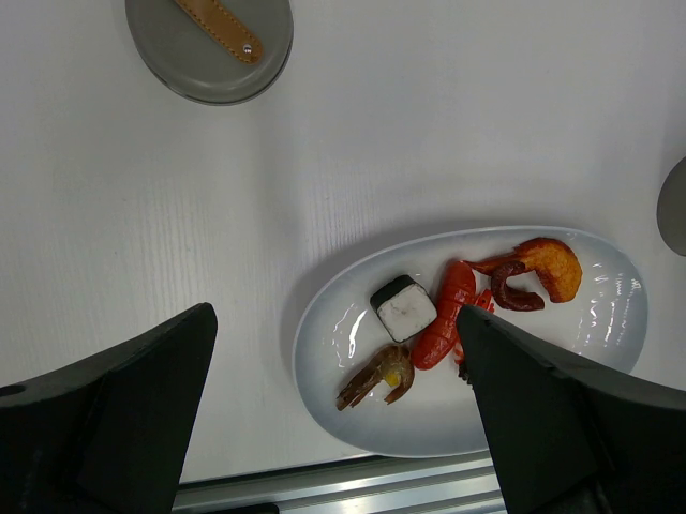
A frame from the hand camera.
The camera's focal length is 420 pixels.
If the photo were cut vertically halfway between the round grey lid at pixel (x=187, y=59) and the shrimp at pixel (x=391, y=366), would the shrimp at pixel (x=391, y=366) be on the right or left piece?
Answer: right
Should someone who says the shrimp at pixel (x=391, y=366) appears right of the gripper in the wrist camera view be corrected?
Answer: no
If this image loads line by line from the bottom up, which of the round grey lid at pixel (x=187, y=59) or the shrimp at pixel (x=391, y=366) appears on screen first?
Answer: the shrimp
If the photo were rotated 90 degrees clockwise, which would be further left: the round grey lid at pixel (x=187, y=59) or the shrimp at pixel (x=391, y=366)?
Answer: the shrimp
